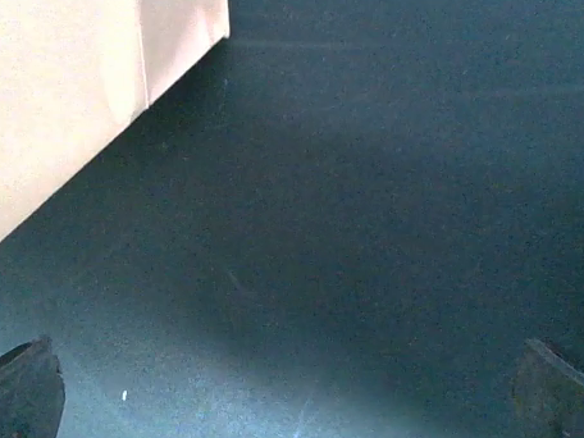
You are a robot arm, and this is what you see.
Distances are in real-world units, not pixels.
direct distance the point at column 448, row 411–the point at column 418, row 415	0.009 m
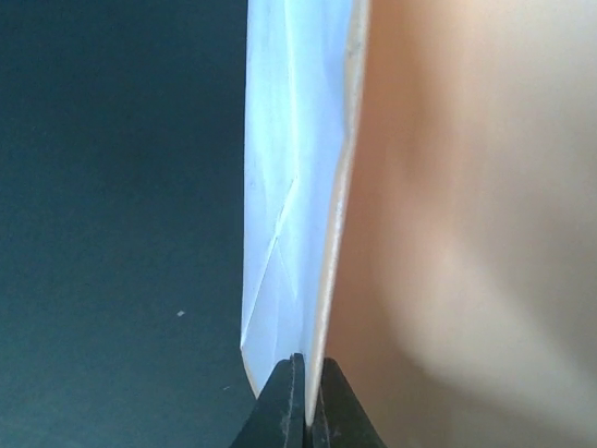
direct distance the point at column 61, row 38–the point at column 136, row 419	0.237 m
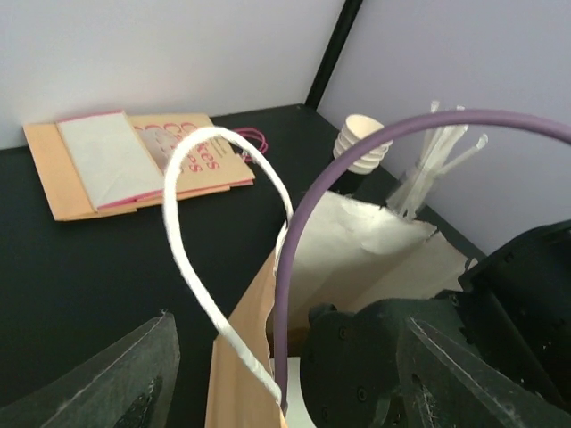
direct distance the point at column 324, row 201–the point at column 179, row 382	0.275 m
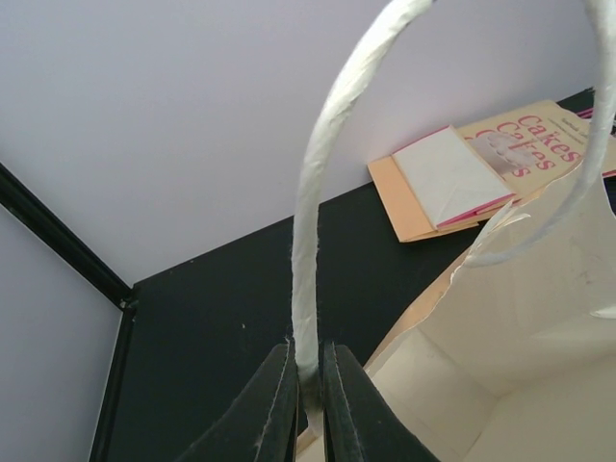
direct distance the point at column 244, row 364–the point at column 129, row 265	0.339 m
